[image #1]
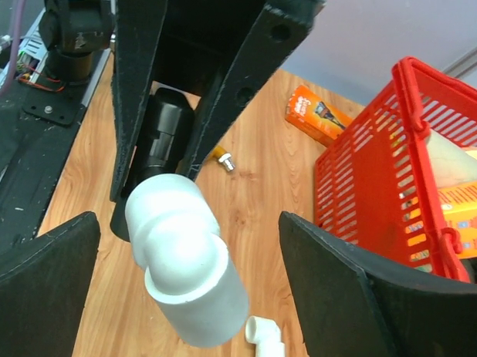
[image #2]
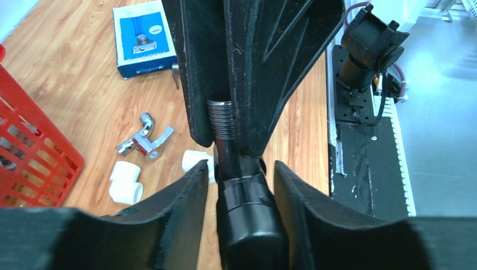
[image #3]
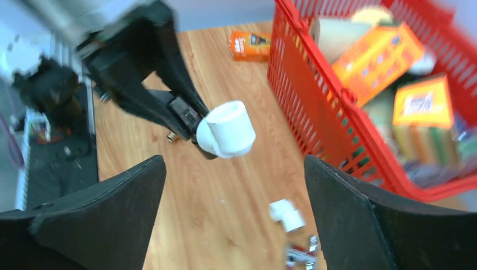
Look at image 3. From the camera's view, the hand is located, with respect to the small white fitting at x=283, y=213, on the left.
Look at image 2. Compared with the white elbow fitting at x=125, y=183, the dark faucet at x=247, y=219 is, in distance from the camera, closer.
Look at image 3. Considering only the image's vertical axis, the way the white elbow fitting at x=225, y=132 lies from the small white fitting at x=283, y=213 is up.
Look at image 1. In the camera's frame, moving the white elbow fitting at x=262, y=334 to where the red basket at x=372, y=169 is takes 16.4 cm right, 21.3 cm up and 4.6 cm forward.
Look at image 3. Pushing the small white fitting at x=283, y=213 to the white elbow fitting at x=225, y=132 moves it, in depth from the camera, closer
